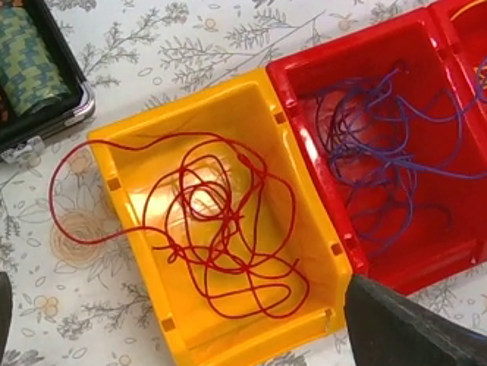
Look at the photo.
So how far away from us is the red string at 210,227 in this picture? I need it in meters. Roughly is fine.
0.42
